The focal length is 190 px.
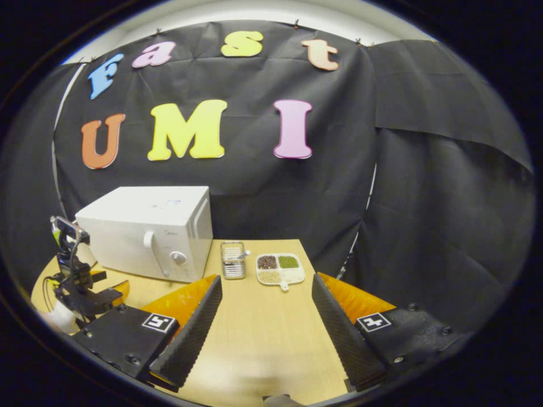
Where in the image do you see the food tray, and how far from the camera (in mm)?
(281, 268), 580 mm

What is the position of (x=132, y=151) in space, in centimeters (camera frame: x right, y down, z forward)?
(-62.1, -27.3, 60.6)

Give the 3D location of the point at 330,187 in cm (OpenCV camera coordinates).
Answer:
(28.8, -8.7, 85.7)

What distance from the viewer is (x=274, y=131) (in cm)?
73.1

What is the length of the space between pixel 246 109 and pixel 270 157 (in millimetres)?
269

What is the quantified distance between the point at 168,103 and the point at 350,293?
36.60 inches

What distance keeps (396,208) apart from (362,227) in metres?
0.294

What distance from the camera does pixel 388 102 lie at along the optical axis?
2.007 feet

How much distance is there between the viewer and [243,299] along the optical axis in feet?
1.427

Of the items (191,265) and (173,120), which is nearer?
(191,265)

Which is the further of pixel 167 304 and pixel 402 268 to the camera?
pixel 402 268

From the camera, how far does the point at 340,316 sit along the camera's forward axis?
3.05 inches

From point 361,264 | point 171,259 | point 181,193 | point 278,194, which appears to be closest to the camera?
point 171,259

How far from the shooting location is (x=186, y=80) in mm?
578

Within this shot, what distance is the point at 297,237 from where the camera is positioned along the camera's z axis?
0.926 metres

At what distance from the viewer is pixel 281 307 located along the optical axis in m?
0.418

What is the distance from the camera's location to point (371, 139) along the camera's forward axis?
77.7 centimetres

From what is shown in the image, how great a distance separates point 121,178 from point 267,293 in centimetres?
82.6
